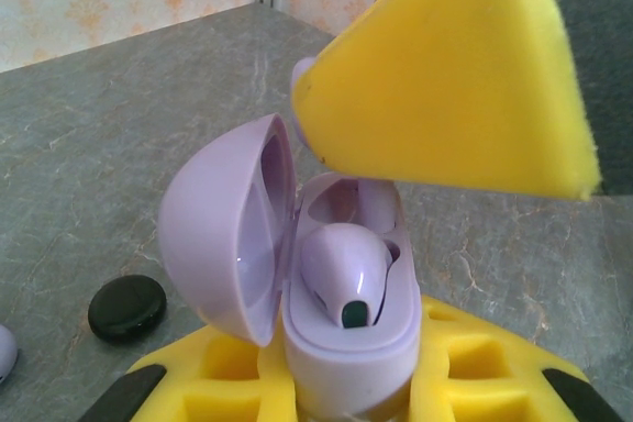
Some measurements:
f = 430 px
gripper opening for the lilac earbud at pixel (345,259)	1cm.
